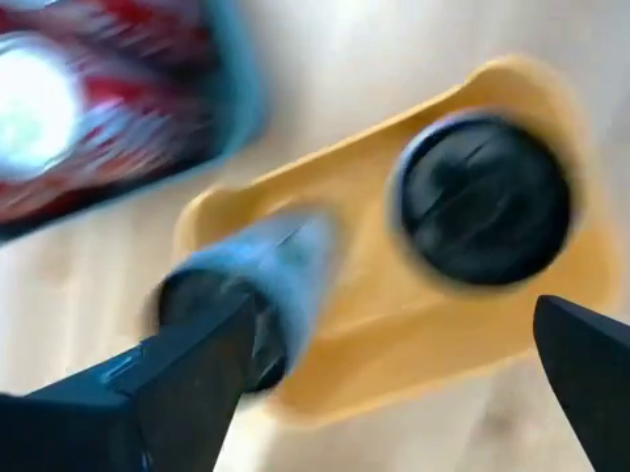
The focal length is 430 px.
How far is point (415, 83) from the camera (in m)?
0.268
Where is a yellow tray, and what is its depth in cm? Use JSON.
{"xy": [415, 329], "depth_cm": 28.4}
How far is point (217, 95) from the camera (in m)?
0.277
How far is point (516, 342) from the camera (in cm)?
23.5
